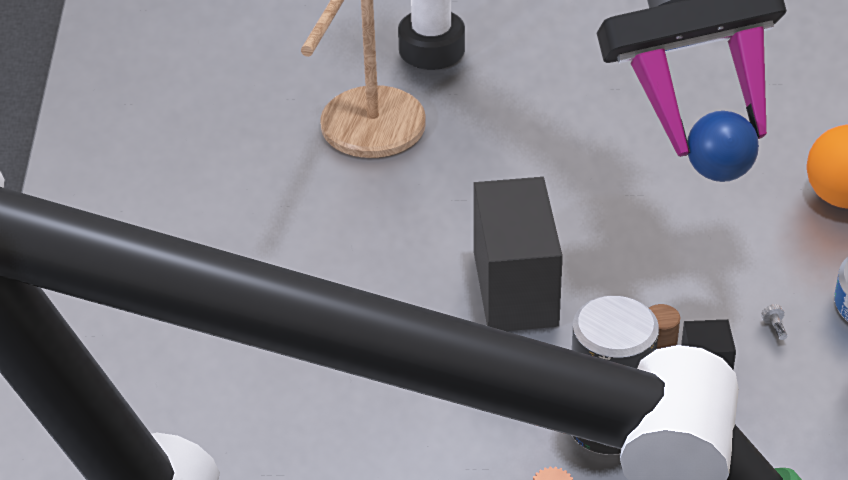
Q1. Judge whether the ball at pixel [722, 146] lies more than 300 centimetres away from the camera. Answer yes or no.
A1. No

Q2. Tell me how far into the scene the bolt at pixel [775, 319] sits, measured from the camera. Tell me briefly.
A2. Maybe 149 centimetres.

Q3. What's the camera depth reading for the box at pixel [517, 254]? Answer in a sentence.
A3. The camera is 145 centimetres from the box at pixel [517, 254].

